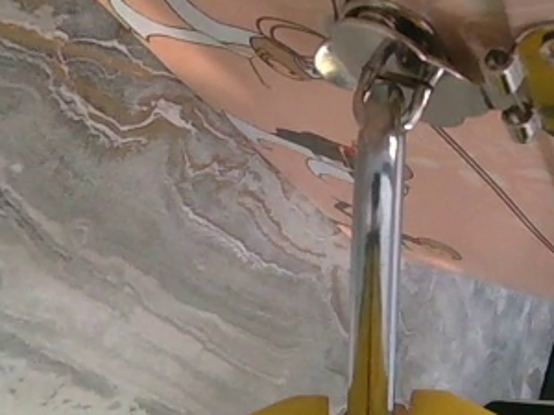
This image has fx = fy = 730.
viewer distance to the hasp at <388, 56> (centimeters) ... 8.1
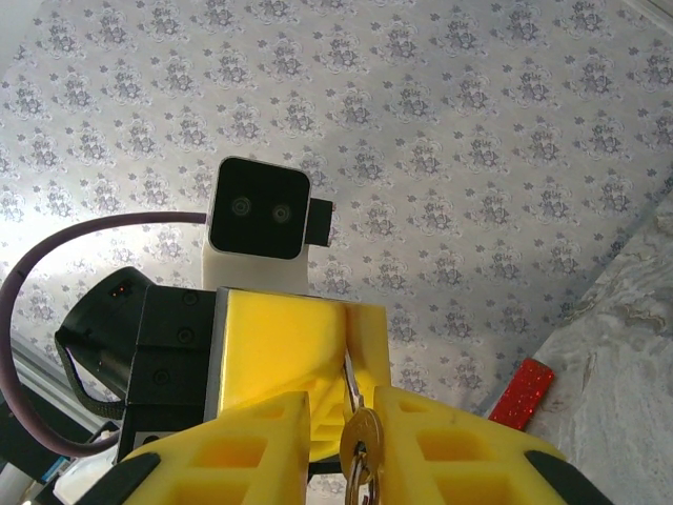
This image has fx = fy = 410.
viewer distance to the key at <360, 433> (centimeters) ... 8.4
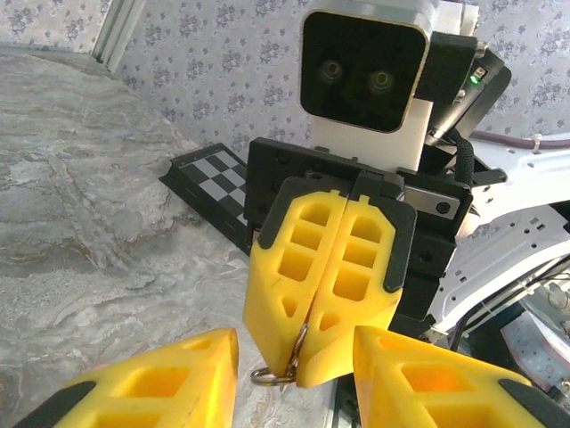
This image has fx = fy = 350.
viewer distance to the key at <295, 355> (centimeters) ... 9.8
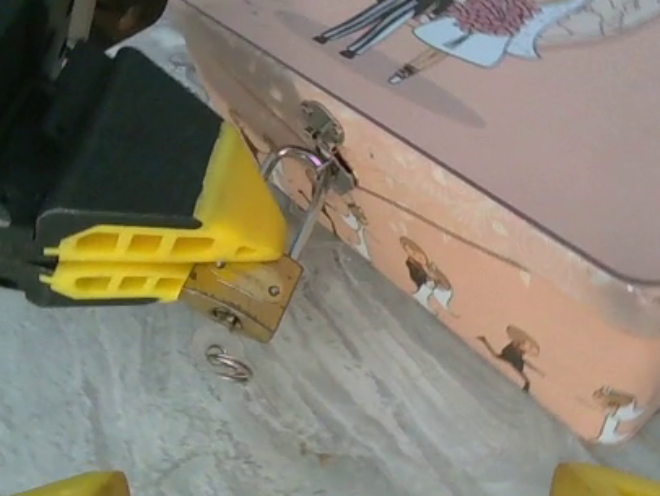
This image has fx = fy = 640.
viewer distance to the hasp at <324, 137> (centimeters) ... 21.8
